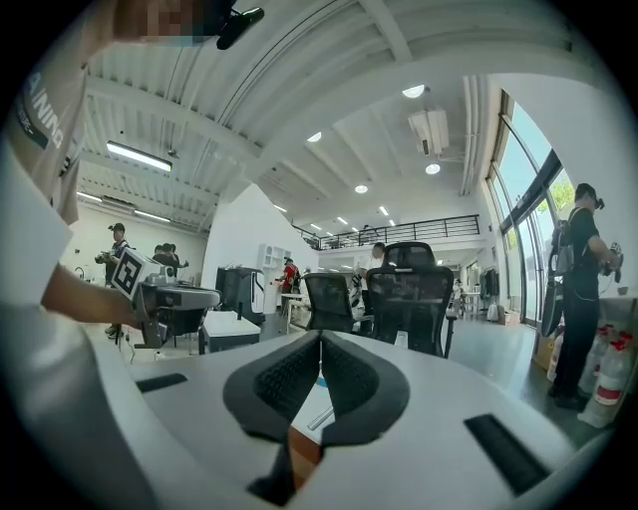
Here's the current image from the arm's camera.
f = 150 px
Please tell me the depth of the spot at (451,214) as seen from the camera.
Close to 450.2 cm.
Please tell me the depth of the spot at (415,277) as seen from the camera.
Close to 75.8 cm.
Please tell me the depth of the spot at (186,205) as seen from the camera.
Close to 327.0 cm.
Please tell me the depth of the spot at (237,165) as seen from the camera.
Close to 204.5 cm.
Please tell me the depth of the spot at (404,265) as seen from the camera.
Close to 76.3 cm.
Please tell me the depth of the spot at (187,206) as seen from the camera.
Close to 331.5 cm.
